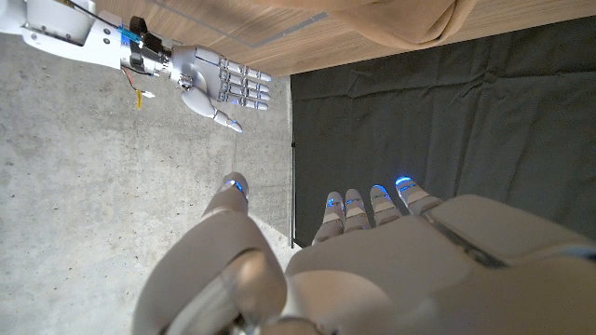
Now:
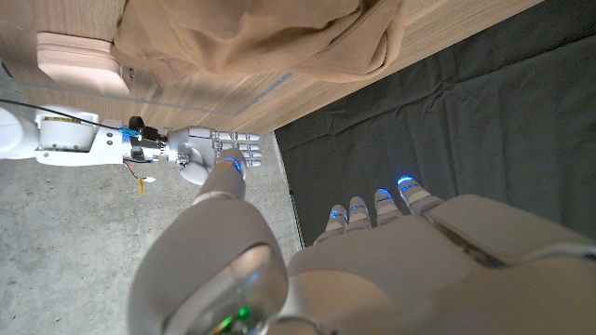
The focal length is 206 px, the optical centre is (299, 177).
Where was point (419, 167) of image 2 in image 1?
[428, 156]
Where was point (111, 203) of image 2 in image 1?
[110, 109]
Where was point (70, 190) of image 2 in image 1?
[67, 84]
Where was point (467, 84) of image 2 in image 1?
[511, 81]
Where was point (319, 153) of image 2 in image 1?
[332, 113]
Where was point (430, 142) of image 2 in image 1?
[449, 134]
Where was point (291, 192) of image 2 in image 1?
[293, 144]
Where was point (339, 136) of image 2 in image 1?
[357, 100]
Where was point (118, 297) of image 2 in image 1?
[114, 202]
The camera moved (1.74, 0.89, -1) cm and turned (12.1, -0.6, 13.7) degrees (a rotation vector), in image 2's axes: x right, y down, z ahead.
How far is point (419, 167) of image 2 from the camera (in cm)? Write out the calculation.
In image 1: (428, 156)
Lens distortion: small
With the camera's turn undone = (428, 156) rotated by (-12.1, 0.6, -13.7) degrees = (426, 169)
Parallax in x = 426 - 419 = 7 px, too small to triangulate
Depth by eye ≈ 65.9 cm
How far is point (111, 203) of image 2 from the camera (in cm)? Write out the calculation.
In image 1: (110, 109)
Lens distortion: small
With the camera's turn undone = (110, 109) rotated by (-12.1, 0.6, -13.7) degrees = (113, 199)
Parallax in y = 199 - 203 = -4 px, too small to triangulate
Depth by eye ≈ 69.5 cm
